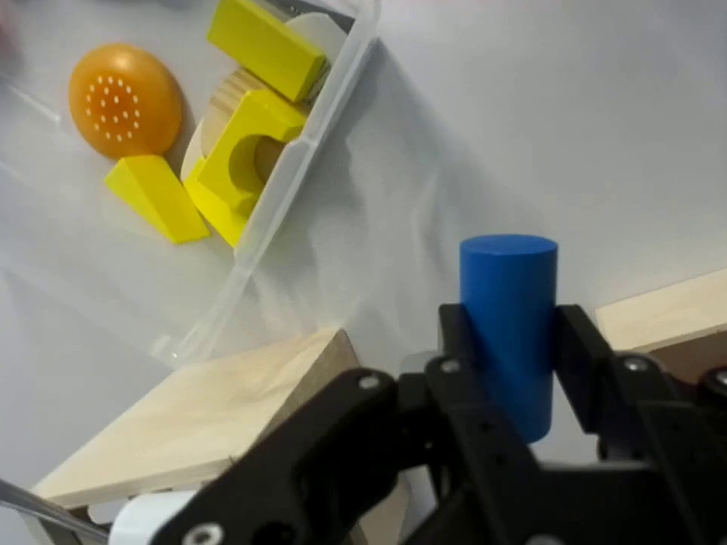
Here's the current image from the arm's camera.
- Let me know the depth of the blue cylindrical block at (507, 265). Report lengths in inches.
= 6.2
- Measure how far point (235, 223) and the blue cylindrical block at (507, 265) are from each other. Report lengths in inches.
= 8.3
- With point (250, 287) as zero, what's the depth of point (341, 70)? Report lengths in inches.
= -3.3
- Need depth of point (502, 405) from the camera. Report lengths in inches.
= 6.6
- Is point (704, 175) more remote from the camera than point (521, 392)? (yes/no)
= Yes.
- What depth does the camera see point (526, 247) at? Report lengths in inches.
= 6.5
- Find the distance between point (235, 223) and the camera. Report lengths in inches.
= 13.1
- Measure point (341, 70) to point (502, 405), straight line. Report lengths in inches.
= 8.5
